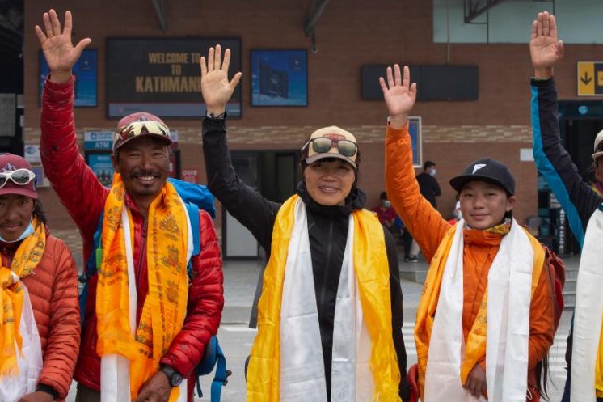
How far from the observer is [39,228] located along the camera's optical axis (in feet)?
13.0

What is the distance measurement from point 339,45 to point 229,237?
16.3 ft

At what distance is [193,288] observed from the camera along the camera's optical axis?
13.2ft

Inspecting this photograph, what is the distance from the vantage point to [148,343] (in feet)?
12.6

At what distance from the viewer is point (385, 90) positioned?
4.58 metres

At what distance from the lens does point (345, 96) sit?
20.1m

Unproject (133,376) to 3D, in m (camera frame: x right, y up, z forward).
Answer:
(-0.71, -0.74, 3.83)

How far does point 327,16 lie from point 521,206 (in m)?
6.23

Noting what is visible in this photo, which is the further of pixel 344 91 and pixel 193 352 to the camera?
pixel 344 91

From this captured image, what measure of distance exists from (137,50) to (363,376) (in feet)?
54.5

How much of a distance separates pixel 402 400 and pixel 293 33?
1653 cm

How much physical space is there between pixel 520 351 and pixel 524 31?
58.1 feet

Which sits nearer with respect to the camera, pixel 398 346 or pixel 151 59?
pixel 398 346

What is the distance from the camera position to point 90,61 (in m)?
19.6

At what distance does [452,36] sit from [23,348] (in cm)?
1774

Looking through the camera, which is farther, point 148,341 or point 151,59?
point 151,59

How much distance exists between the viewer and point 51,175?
3.90 metres

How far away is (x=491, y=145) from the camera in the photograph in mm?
20348

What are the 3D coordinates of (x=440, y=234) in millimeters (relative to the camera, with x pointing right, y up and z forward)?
(729, -177, 4678)

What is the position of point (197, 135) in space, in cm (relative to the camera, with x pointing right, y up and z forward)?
(-230, 145, 1982)

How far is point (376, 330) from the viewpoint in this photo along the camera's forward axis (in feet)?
13.1
